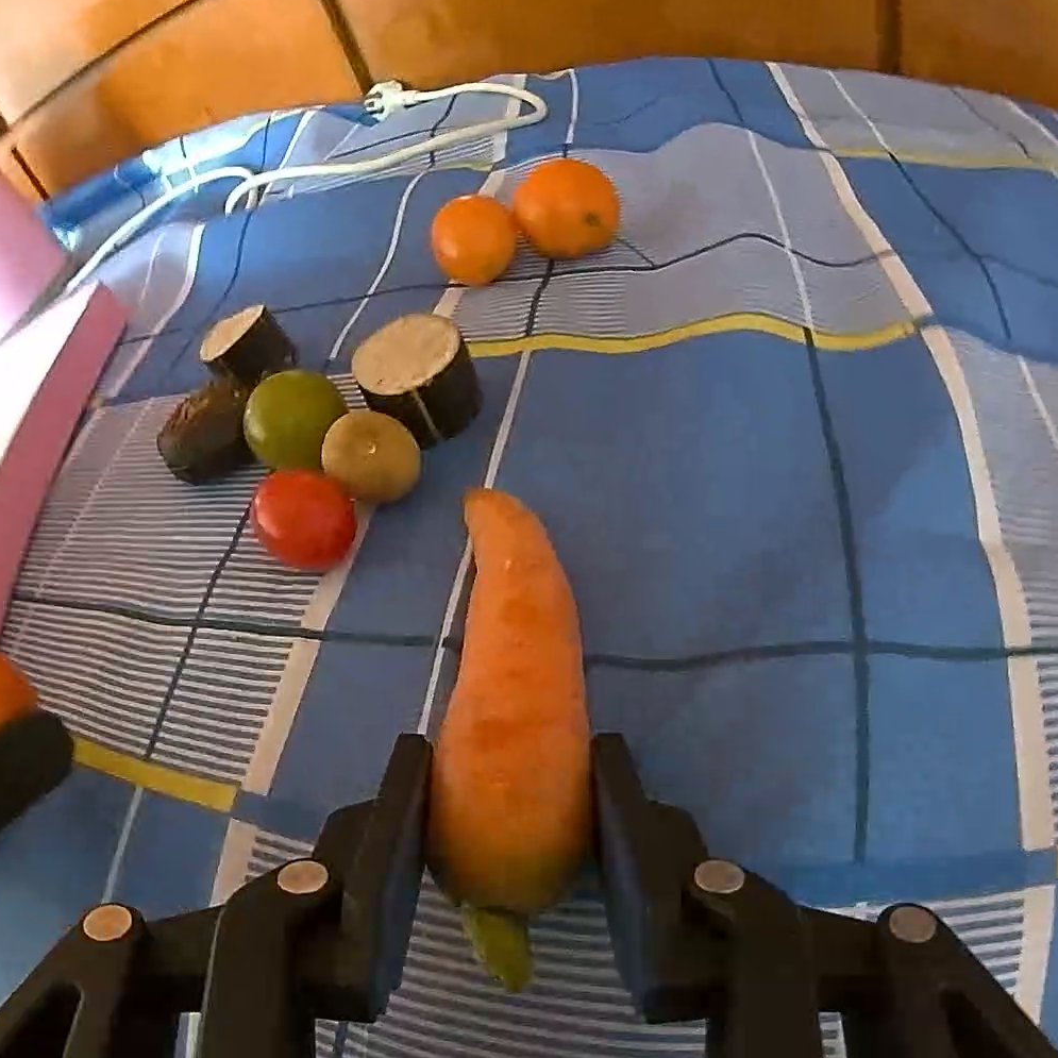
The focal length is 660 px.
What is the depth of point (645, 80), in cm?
31.2
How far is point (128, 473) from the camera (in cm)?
22.7
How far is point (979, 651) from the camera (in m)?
0.114
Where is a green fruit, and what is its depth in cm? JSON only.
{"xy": [295, 408], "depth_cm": 18.1}
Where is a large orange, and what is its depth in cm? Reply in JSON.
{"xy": [566, 206], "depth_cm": 21.0}
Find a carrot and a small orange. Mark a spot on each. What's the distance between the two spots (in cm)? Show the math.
Carrot: at (513, 777), depth ≈ 10.3 cm
Small orange: at (471, 235), depth ≈ 21.9 cm
Difference in the image plane ≈ 16.0 cm
Depth difference = 21.9 − 10.3 = 11.6 cm
Straight-line distance = √(difference in the image plane² + depth difference²) = √(16.0² + 11.6²) = 19.8 cm
